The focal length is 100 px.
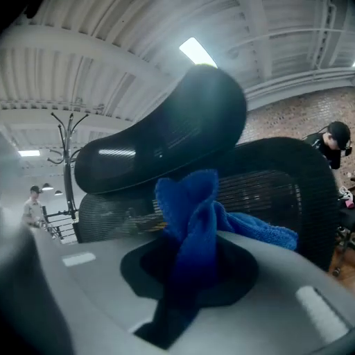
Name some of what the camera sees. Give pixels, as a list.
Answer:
- blue cloth (194, 219)
- headrest (170, 135)

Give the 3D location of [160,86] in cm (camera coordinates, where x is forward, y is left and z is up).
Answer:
(142.1, 34.1, 151.1)

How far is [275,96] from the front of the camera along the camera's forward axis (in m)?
1.296

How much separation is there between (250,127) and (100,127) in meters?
3.363

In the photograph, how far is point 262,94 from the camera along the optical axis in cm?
136.5

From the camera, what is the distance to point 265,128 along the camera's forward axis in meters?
1.615

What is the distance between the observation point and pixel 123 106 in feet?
6.424

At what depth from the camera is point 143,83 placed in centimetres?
153.6

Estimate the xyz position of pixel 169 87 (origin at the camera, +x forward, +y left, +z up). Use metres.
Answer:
(1.387, 0.171, 1.443)

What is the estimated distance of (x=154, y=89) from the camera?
170.3cm

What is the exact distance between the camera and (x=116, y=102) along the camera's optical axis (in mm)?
1789

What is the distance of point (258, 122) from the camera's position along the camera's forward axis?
5.544ft
